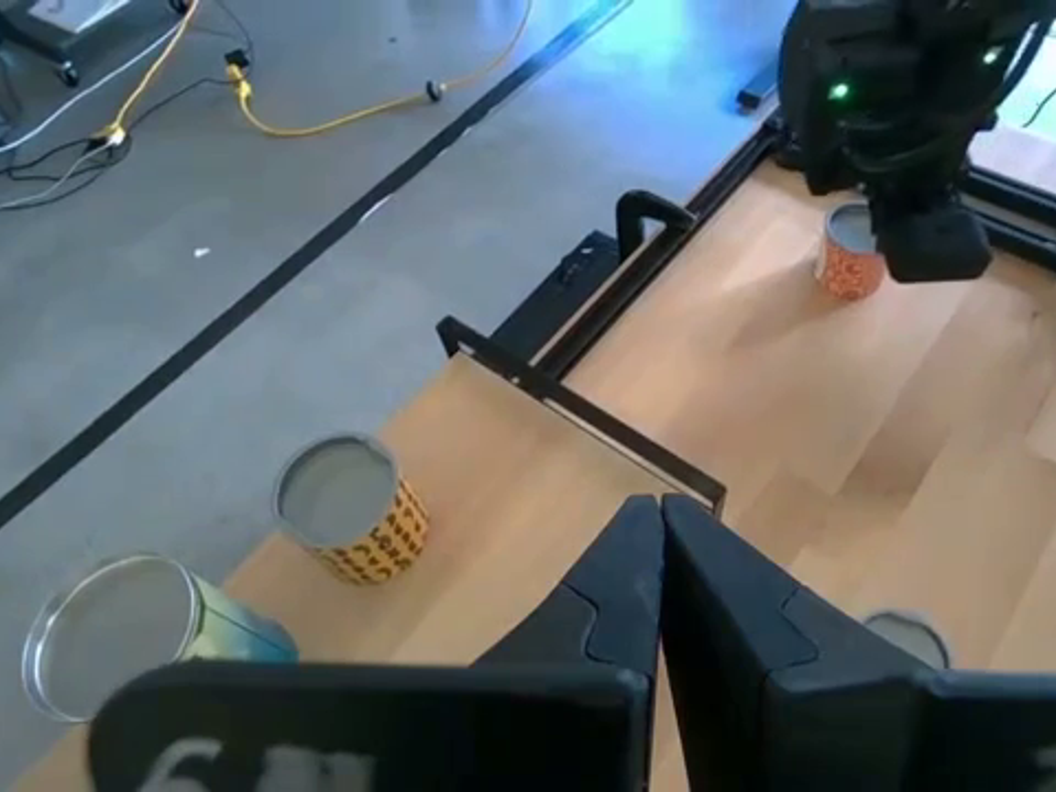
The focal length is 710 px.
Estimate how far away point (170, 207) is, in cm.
212.2
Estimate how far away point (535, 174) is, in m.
2.054
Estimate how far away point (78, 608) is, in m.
0.292
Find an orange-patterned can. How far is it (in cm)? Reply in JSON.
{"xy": [852, 267], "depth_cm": 61.7}
